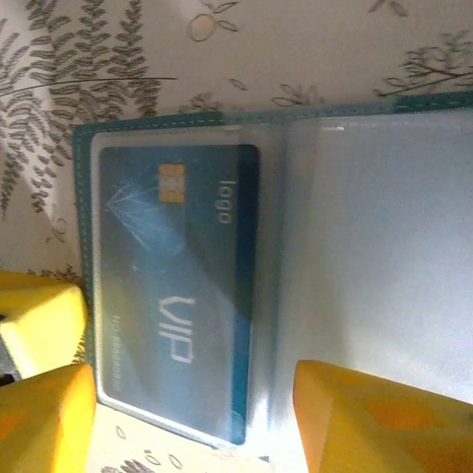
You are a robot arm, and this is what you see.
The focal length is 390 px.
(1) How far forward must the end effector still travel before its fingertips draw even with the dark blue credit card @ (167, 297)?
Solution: 2.8 centimeters
